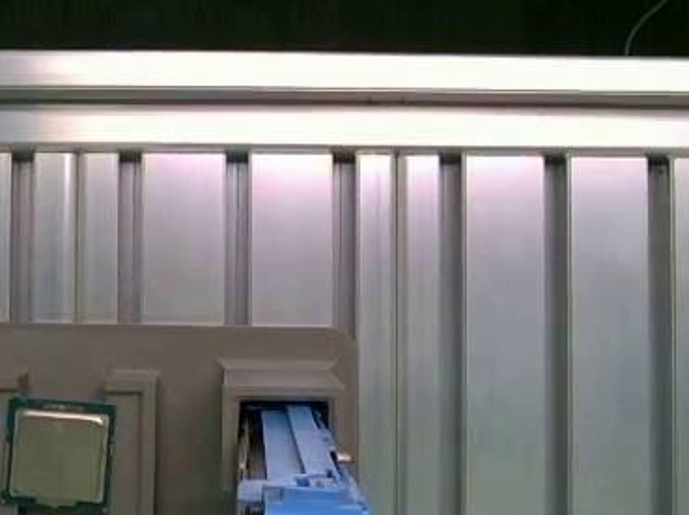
Would the processor chip have to shift to the right or to the left to be centred horizontally in the shot?
Right.
Is the processor chip thinner than 2 centimetres in width? (Y/N)
N.
